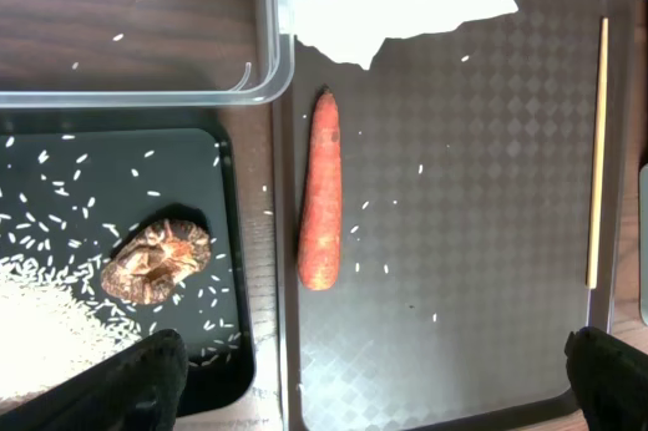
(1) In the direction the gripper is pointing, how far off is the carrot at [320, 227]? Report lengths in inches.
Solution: 6.7 inches
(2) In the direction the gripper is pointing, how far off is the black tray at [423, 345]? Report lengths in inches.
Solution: 7.1 inches
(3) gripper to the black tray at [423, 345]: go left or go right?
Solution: Right
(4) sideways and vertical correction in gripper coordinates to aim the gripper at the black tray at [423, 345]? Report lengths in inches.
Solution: Right by 1.4 inches, down by 7.0 inches
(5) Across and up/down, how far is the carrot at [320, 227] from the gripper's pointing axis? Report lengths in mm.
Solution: Left by 40 millimetres, down by 61 millimetres
